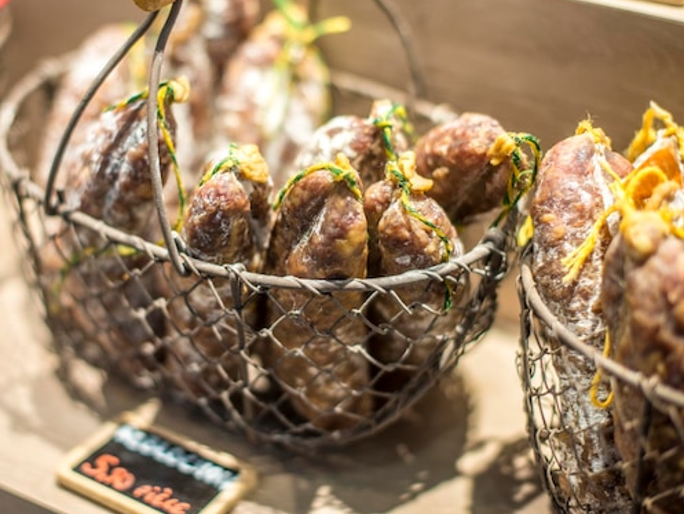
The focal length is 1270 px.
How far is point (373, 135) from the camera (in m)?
0.675
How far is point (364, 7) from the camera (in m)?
0.834
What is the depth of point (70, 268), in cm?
71.7
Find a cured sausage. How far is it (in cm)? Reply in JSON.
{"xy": [112, 268], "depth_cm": 70.6}
